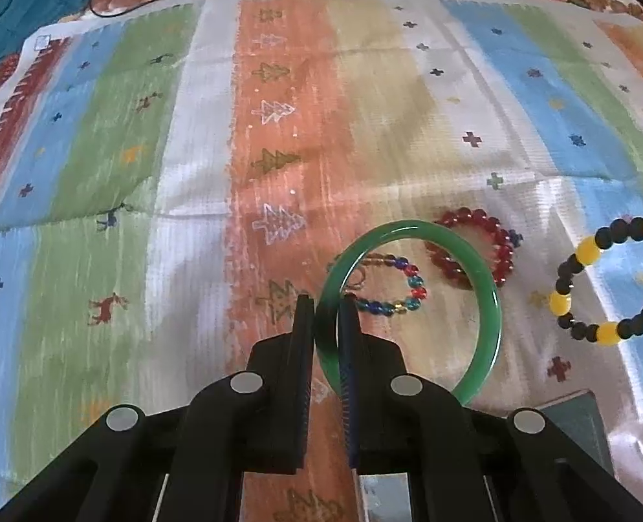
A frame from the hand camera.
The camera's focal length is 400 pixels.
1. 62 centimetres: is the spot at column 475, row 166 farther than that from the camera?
no
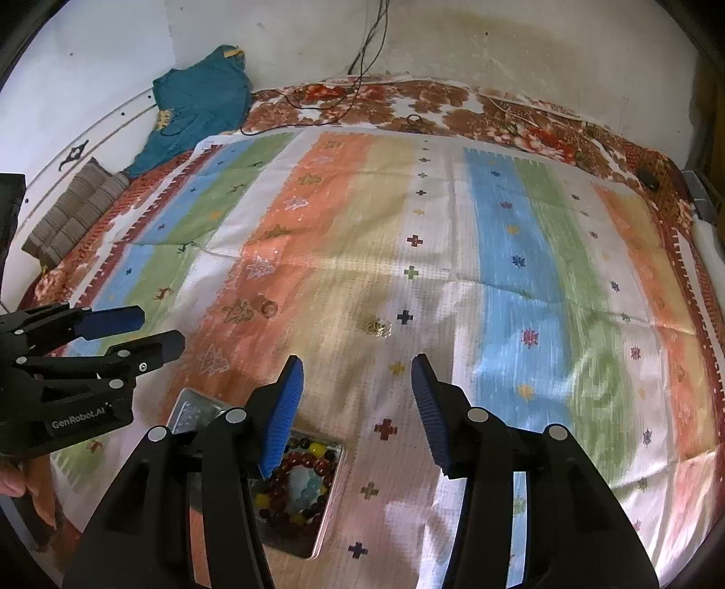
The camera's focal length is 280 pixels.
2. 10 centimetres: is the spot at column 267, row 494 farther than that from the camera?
yes
